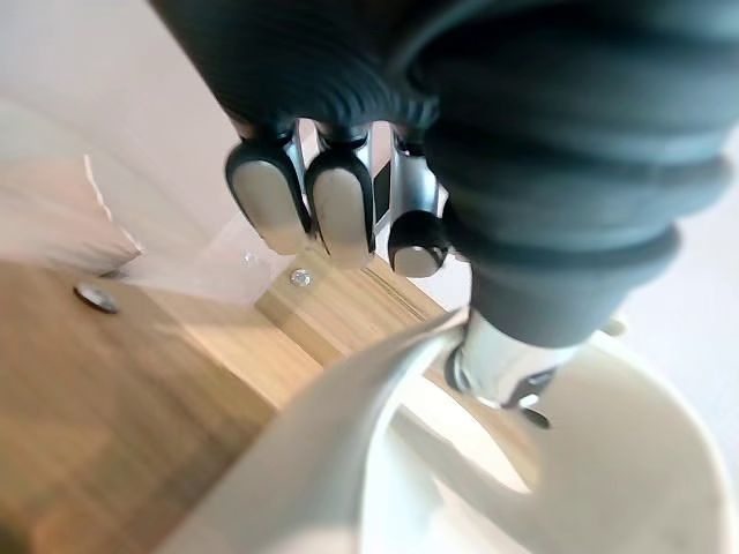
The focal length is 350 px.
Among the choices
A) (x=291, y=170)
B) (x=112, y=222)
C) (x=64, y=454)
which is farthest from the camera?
(x=112, y=222)

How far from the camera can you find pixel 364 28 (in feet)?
0.177

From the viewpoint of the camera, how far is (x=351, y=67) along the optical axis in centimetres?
6.1

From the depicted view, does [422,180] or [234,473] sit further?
[422,180]

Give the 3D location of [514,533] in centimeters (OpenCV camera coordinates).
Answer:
(4.9, 9.0, 12.8)

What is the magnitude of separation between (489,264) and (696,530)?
81 millimetres

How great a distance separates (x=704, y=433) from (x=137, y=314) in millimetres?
137

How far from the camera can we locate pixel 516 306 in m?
0.065

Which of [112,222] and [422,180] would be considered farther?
[112,222]

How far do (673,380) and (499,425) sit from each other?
160mm

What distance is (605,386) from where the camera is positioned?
8.9cm

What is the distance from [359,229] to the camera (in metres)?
0.097

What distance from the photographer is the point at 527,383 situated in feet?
0.258

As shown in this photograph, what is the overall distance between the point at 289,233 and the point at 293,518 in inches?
2.76

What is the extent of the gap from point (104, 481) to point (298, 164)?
0.240ft

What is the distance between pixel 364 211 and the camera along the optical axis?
0.092 metres

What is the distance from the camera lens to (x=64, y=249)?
0.577m

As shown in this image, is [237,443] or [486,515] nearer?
[237,443]

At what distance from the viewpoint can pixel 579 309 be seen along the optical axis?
0.062m

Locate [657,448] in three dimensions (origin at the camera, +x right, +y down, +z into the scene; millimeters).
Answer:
(68, 39, 86)

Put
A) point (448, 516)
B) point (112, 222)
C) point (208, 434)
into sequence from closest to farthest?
point (208, 434)
point (448, 516)
point (112, 222)

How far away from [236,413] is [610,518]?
10.8cm

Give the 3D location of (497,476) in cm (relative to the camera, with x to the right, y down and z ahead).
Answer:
(4.6, 7.4, 13.8)
